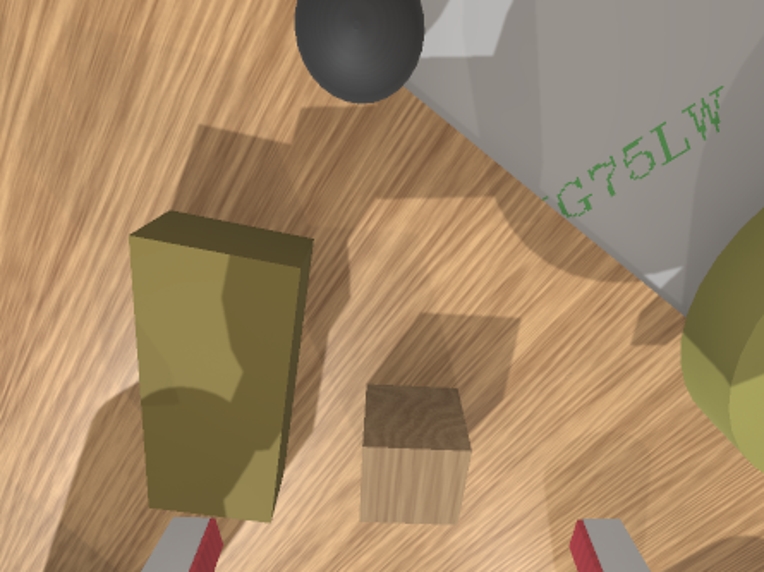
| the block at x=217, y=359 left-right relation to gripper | left |
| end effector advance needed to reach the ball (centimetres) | 2 |
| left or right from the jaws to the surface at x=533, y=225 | right |
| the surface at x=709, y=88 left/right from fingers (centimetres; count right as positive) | +7 |
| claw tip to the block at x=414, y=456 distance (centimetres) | 2 |
